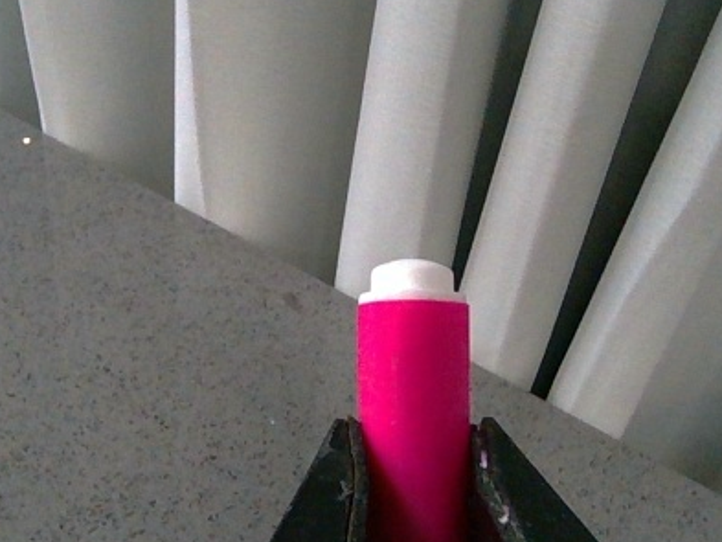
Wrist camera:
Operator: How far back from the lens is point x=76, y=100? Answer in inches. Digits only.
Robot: 18.7
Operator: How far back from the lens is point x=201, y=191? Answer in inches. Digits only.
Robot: 17.3
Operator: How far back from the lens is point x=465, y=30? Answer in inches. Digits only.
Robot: 11.3
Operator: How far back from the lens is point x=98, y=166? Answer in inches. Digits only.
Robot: 19.0
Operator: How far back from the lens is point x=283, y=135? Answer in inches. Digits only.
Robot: 15.8
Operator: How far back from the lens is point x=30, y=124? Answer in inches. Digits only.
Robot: 21.4
